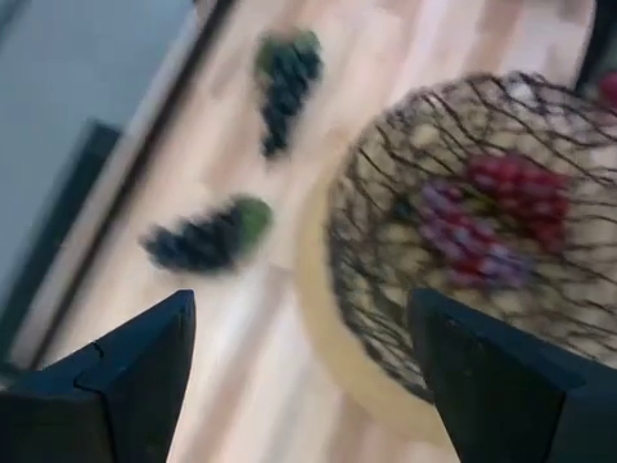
how far from the basket @ [590, 304] are the gripper tips right now
Report lengths in millimetres. Just the number.
437
